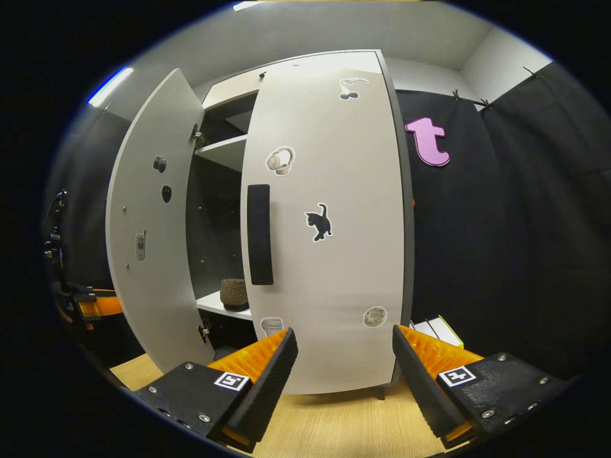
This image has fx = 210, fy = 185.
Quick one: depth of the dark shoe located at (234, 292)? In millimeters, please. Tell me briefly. Estimated at 427 mm.
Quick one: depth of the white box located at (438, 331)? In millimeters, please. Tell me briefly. Estimated at 353 mm.
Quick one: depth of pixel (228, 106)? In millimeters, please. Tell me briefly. Estimated at 481 mm.
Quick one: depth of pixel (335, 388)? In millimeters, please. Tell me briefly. Estimated at 332 mm.
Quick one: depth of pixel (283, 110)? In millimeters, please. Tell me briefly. Estimated at 350 mm.
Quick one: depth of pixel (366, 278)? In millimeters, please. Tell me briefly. Estimated at 315 mm.
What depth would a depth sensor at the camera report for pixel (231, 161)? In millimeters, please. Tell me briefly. That's 592 mm.
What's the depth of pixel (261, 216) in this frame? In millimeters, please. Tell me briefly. It's 316 mm away.
